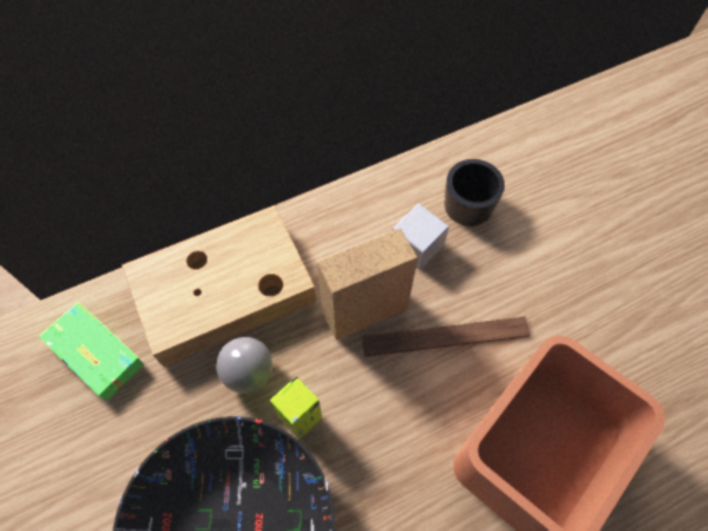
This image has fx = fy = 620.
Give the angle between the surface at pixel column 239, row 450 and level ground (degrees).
~42 deg
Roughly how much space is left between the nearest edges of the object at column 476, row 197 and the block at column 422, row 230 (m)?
~0.02 meters
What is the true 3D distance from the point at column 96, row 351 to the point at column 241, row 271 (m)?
~0.12 meters
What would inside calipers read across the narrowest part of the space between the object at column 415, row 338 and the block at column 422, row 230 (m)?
~0.05 meters
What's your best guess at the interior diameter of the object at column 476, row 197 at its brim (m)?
~0.04 meters
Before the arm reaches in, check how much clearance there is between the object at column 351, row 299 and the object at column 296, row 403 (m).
~0.05 meters
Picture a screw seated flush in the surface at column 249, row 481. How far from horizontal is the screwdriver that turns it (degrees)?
~90 deg
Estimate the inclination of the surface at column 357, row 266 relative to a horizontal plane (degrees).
~0 deg
